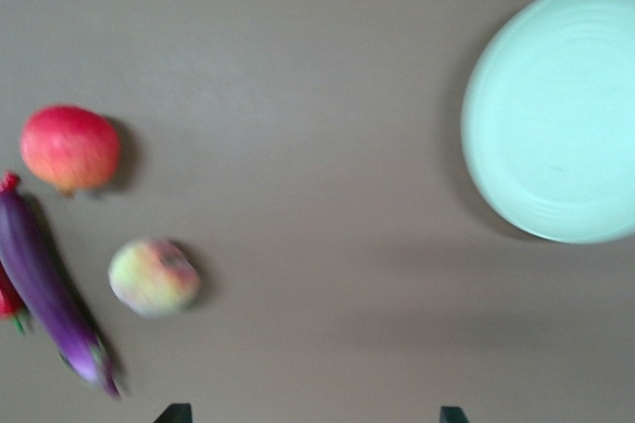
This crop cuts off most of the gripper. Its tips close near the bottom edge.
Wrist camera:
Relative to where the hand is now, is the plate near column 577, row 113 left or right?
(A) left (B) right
B
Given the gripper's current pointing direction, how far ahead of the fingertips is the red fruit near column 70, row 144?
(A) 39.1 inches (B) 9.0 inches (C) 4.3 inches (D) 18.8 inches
B
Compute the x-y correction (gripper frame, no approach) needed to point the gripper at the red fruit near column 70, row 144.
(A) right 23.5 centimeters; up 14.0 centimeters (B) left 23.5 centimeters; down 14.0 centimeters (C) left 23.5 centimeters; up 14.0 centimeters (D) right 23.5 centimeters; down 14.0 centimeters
C
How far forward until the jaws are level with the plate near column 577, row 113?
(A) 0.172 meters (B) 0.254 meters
B
